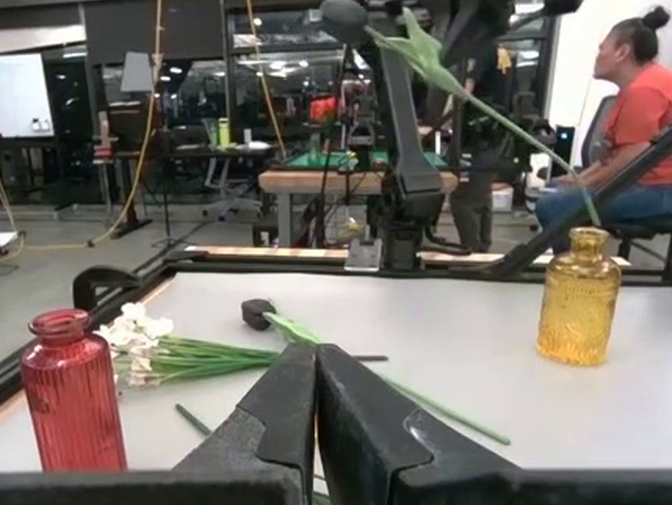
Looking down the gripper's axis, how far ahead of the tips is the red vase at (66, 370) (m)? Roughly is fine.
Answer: approx. 0.16 meters
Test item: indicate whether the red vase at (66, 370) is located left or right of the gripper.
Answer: left
